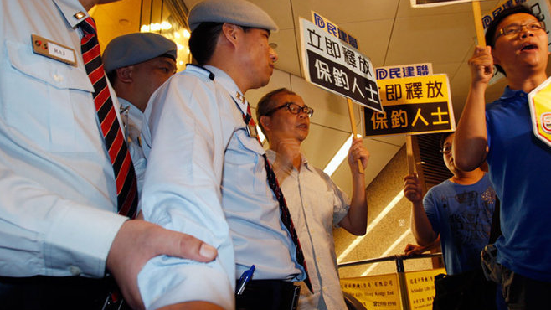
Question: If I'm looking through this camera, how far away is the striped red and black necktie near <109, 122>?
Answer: 36.6 in

